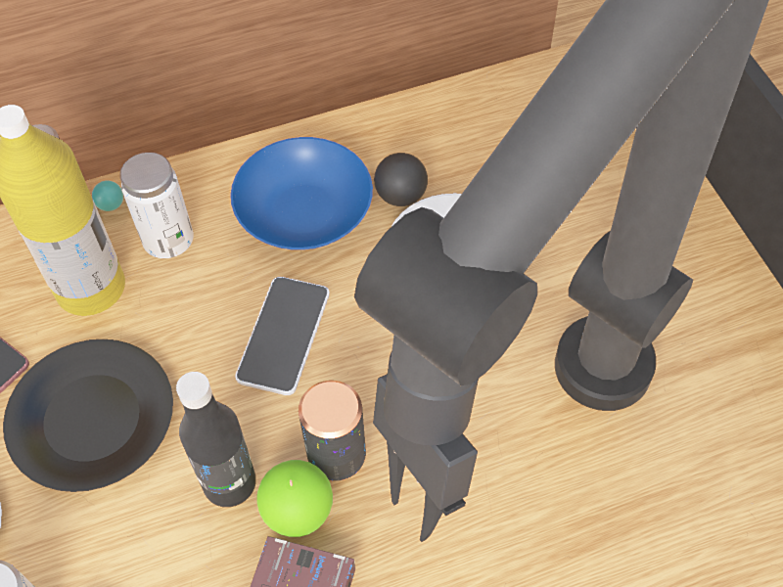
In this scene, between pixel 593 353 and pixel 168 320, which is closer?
pixel 593 353

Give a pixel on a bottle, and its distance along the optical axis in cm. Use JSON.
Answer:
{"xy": [214, 443], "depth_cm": 100.4}

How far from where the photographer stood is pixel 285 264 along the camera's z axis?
4.266ft

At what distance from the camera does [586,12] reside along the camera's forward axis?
2.66 meters

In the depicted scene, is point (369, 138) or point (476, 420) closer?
point (476, 420)

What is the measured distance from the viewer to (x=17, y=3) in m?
1.33

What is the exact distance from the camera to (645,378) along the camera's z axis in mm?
1168

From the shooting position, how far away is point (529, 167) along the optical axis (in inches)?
26.07

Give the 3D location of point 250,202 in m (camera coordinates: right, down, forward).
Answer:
(-0.183, -0.118, 1.332)

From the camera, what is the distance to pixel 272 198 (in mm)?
1352

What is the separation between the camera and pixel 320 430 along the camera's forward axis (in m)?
1.04

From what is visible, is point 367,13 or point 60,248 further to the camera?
point 367,13

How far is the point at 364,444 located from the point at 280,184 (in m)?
0.41

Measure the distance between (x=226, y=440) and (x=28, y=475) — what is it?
0.27 m

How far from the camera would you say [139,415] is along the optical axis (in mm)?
1186

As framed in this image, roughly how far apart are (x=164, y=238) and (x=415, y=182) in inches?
12.54

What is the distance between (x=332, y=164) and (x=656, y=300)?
1.698 ft

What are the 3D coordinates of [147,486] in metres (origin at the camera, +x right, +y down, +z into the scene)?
(-0.271, 0.215, 1.143)

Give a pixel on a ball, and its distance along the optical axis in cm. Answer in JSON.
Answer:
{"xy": [108, 196], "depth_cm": 131.9}
